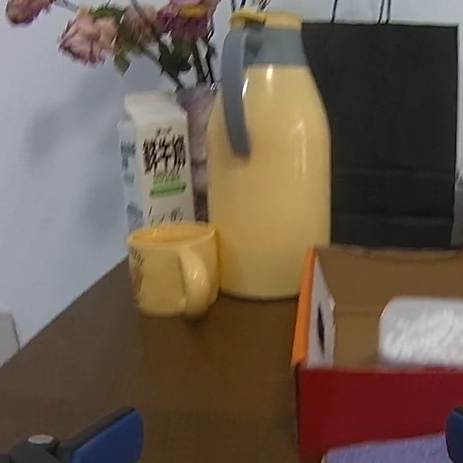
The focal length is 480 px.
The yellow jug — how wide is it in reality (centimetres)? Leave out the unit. 13.0
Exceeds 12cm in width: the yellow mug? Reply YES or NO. NO
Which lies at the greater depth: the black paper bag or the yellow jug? black paper bag
